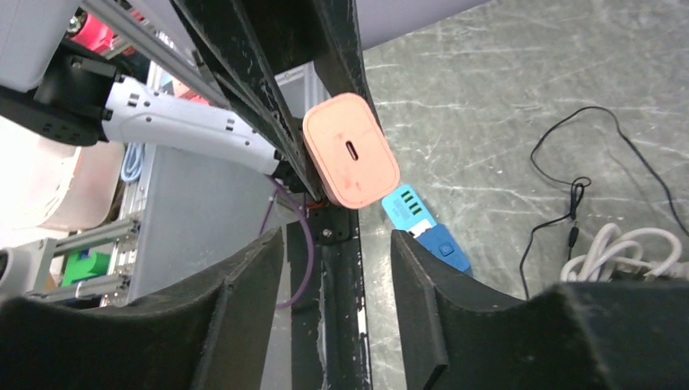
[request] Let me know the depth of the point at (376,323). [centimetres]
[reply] 47.5 cm
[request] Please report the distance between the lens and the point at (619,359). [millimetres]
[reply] 30 mm
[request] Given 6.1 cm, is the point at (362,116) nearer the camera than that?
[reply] no
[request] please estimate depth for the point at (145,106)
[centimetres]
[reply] 39.3 cm
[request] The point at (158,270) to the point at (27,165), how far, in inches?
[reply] 32.8 in
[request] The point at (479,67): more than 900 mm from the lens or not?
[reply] no
